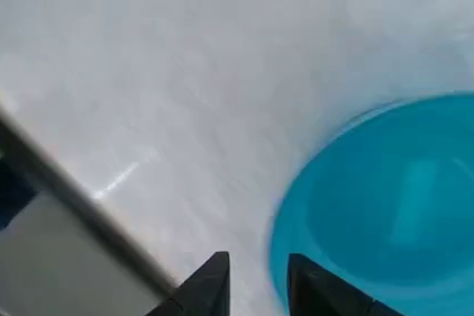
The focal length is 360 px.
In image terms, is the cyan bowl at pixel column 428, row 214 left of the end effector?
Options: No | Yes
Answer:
No
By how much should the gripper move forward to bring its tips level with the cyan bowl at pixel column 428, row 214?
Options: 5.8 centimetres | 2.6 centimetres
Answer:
5.8 centimetres
